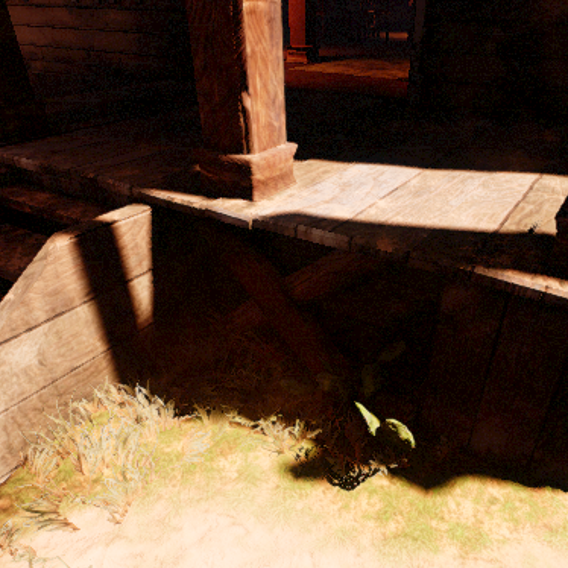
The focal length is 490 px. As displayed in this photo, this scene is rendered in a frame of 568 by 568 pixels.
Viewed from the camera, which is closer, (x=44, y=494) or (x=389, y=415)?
(x=44, y=494)

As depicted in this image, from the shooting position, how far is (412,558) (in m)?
1.73

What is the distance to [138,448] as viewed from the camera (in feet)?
7.56

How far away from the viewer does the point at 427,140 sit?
3402mm

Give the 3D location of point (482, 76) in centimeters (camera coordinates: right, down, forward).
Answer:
(165, -167, 416)

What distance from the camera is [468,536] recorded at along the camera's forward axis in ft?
5.82

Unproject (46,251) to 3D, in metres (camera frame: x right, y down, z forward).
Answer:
(-1.02, -0.12, 2.26)

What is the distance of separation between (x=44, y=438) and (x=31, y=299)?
623 millimetres

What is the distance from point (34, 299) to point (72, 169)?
99cm

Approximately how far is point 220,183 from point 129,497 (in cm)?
150

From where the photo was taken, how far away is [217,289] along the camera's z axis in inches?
120

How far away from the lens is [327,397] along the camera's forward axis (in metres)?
2.46

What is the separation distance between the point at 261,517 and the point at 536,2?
13.3 ft

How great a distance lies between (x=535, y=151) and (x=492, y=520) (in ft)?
7.56

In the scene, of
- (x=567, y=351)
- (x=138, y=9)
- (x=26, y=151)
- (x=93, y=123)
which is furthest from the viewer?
(x=138, y=9)

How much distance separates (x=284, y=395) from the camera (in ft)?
7.95

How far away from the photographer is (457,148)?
322 cm

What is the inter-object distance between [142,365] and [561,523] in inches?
87.8

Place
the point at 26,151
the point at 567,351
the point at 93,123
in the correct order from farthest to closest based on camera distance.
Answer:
the point at 93,123, the point at 26,151, the point at 567,351

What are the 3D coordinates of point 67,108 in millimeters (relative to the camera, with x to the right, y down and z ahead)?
(-1757, -1394, 4475)

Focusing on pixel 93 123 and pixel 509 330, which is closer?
pixel 509 330

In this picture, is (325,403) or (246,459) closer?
(246,459)

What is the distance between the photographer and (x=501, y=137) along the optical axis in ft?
11.4
